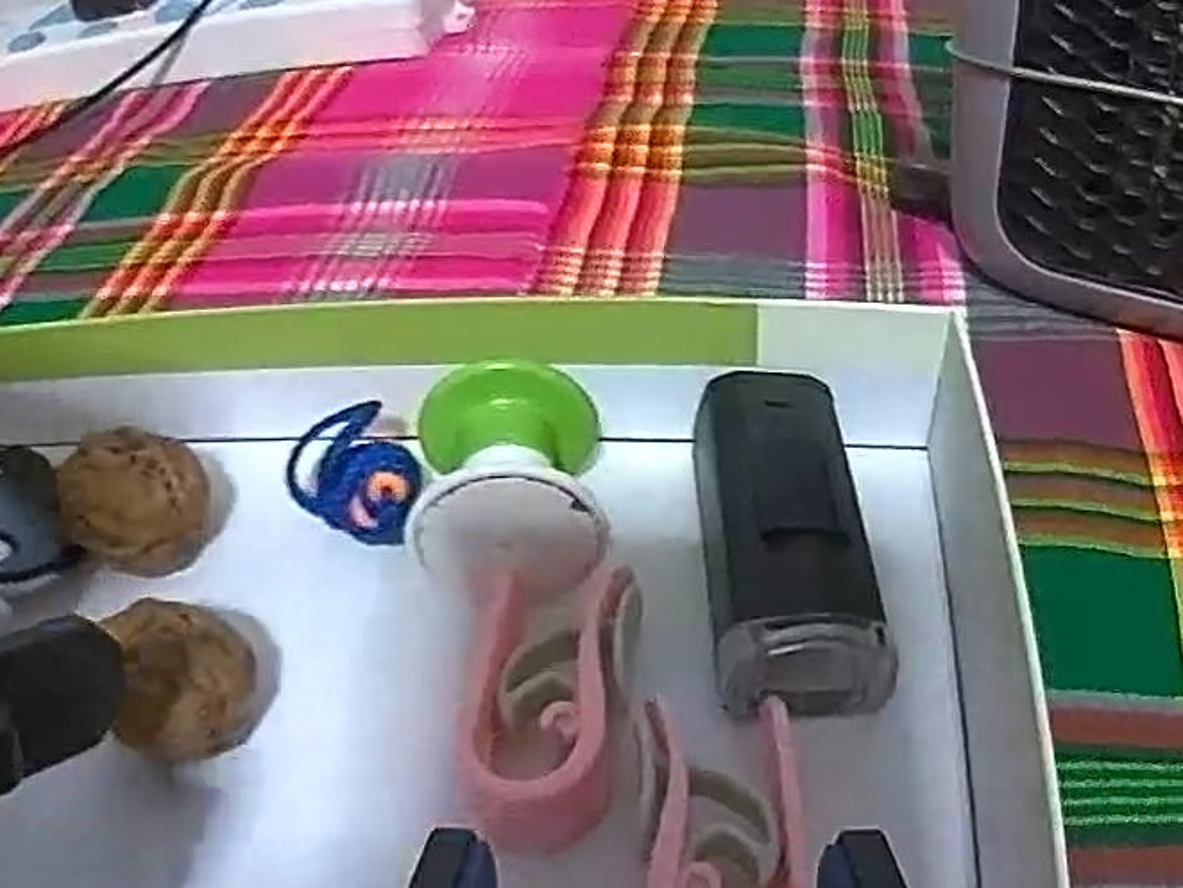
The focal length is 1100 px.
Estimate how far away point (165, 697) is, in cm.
16.4
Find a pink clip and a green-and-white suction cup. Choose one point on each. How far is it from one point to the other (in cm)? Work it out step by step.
Pink clip: at (539, 745), depth ≈ 16.1 cm
Green-and-white suction cup: at (509, 439), depth ≈ 18.8 cm
Difference across the image ≈ 4.9 cm
Depth difference = 18.8 - 16.1 = 2.7 cm
Distance = sqrt(difference across the image^2 + depth difference^2) = sqrt(4.9^2 + 2.7^2) = 5.6 cm
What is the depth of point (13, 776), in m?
0.116
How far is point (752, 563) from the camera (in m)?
0.173
